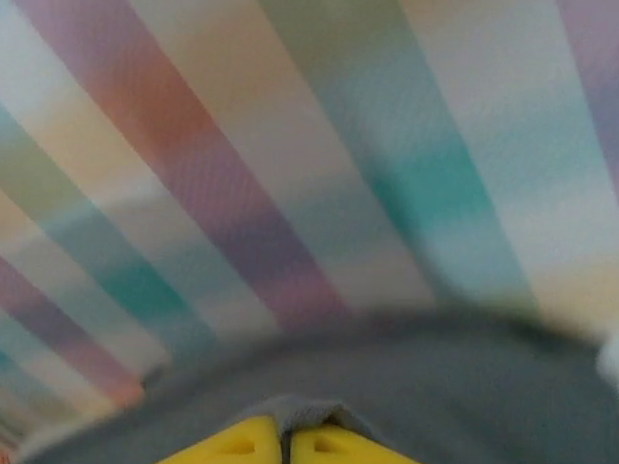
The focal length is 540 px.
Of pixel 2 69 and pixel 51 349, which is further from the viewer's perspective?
pixel 51 349

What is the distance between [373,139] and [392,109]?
3.1 cm

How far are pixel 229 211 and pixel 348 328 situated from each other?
0.620 ft

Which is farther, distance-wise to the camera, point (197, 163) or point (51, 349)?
point (51, 349)

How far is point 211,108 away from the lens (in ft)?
1.475

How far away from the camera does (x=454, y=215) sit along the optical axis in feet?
1.579

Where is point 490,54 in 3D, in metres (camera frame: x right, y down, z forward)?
(0.127, -0.125, 0.390)

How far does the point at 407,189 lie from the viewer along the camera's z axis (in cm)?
47.1

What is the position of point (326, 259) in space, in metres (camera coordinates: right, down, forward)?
(0.016, 0.028, 0.538)

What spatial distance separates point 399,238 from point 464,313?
0.114 metres

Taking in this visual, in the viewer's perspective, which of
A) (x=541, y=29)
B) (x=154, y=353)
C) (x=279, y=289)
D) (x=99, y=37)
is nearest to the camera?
(x=541, y=29)

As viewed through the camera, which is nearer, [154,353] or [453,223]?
[453,223]

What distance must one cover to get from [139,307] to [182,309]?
56 mm

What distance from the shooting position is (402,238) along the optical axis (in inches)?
19.92

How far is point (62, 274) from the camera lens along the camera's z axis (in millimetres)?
620

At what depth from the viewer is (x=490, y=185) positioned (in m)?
0.456

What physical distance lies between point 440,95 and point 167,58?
0.706 ft

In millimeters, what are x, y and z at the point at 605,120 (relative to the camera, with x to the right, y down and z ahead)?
(216, -81, 408)

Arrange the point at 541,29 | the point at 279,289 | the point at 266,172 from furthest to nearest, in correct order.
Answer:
the point at 279,289
the point at 266,172
the point at 541,29

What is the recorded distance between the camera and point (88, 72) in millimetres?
445

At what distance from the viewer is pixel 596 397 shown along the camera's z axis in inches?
20.91

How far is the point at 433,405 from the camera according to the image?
1.696ft

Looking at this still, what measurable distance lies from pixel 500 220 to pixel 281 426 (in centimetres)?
42.9
